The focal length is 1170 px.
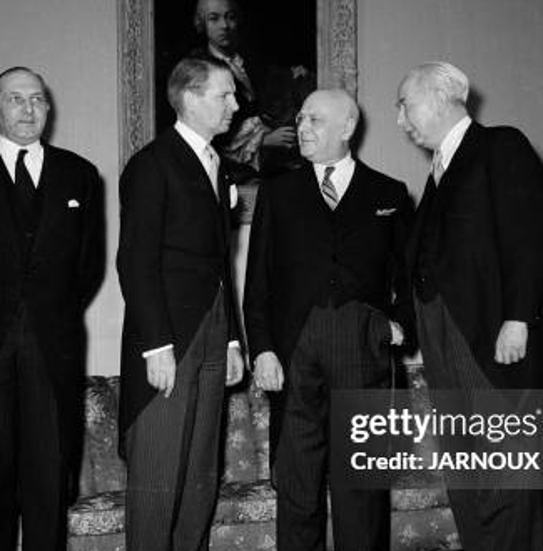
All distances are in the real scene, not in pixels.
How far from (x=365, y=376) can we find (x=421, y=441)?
3.58ft

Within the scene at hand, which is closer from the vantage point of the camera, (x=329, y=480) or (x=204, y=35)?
(x=329, y=480)

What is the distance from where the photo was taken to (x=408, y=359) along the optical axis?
5145 mm

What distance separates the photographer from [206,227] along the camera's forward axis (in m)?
3.62

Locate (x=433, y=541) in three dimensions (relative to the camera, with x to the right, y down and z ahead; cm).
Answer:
(60, 99, 436)

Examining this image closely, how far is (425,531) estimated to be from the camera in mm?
4347

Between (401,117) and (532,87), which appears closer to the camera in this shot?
(401,117)

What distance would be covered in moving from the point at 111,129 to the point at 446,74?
5.52 feet

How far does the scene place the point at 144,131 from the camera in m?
4.74

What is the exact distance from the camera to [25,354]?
11.6ft

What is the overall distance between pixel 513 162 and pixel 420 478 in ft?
5.05

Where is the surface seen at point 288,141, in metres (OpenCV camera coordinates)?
(0.07, -0.57, 4.95)

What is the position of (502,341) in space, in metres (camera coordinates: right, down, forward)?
(0.66, 0.19, 3.40)

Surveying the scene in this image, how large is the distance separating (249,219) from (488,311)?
1670 mm

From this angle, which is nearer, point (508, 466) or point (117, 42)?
point (508, 466)

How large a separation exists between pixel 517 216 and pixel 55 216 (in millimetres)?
1414

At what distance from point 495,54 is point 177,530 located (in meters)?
2.81

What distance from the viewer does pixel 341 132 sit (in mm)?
3771

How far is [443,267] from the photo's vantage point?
3.49 meters

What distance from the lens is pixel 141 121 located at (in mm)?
4736

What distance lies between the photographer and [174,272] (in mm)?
3565
